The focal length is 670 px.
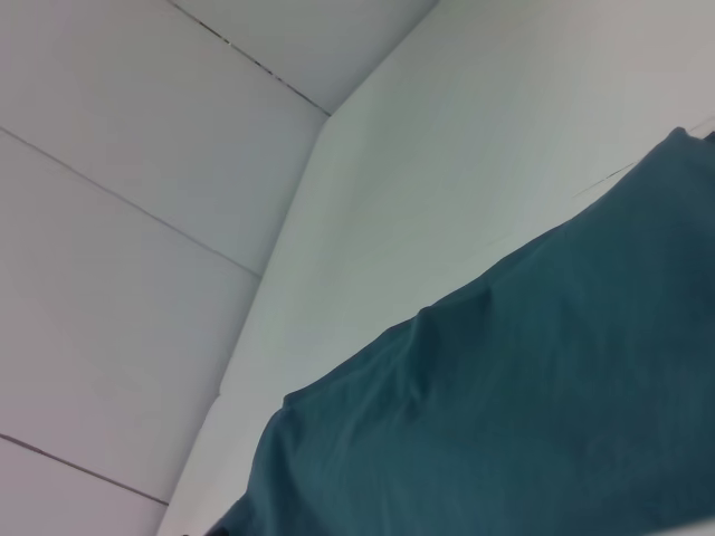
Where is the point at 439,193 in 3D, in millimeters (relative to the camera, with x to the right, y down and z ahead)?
(77, -78, 687)

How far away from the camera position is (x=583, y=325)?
39.9cm

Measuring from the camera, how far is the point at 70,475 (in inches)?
34.43

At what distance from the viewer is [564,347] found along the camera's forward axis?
1.323 ft

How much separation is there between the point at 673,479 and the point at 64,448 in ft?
2.605

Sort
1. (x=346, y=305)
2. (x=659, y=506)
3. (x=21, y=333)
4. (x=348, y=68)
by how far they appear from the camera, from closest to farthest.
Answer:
1. (x=659, y=506)
2. (x=346, y=305)
3. (x=21, y=333)
4. (x=348, y=68)

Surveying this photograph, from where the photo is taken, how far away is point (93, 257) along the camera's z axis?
99.2 centimetres

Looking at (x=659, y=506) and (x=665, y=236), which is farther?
(x=665, y=236)

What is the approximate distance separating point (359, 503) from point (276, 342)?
41.1 centimetres

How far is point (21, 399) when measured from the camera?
874 mm

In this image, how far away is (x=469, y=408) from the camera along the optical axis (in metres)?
0.451

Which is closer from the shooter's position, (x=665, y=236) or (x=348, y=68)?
(x=665, y=236)

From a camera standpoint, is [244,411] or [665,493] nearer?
[665,493]

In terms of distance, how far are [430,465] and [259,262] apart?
2.468 feet

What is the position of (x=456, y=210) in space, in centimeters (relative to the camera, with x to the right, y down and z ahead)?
(8.6, -5.6, 63.3)

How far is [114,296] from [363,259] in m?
0.424

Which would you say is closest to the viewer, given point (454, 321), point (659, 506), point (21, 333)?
point (659, 506)

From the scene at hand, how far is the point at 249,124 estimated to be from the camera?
4.020 ft

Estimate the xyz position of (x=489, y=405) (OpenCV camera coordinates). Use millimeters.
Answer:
(80, 87, 433)

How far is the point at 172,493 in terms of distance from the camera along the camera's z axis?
0.932 metres

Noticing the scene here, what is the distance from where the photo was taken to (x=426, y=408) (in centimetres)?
49.5

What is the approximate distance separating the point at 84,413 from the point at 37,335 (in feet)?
0.399

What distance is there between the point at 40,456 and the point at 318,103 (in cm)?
78.4
